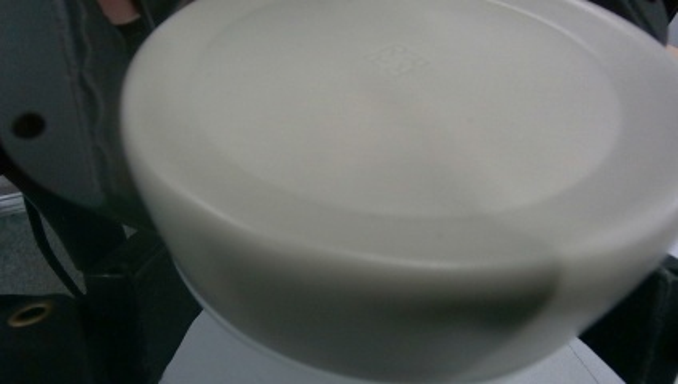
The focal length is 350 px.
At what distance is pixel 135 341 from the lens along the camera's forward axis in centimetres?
6.1

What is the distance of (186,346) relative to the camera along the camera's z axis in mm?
182

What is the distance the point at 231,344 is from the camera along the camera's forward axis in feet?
0.601

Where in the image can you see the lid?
[384,183]

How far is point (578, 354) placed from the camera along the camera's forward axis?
0.567ft

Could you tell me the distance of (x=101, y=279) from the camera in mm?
56

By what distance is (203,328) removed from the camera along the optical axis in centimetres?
18.9
